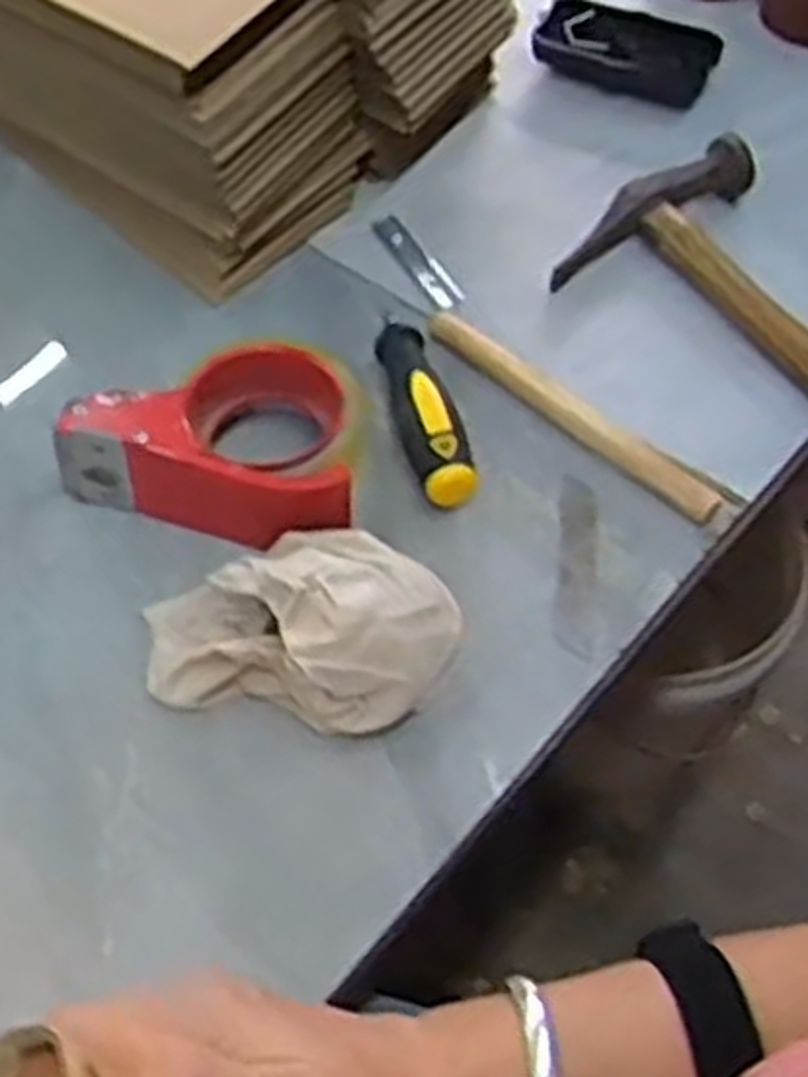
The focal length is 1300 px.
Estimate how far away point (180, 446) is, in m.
0.632
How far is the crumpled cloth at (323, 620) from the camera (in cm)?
60.7
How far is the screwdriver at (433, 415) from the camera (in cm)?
67.8
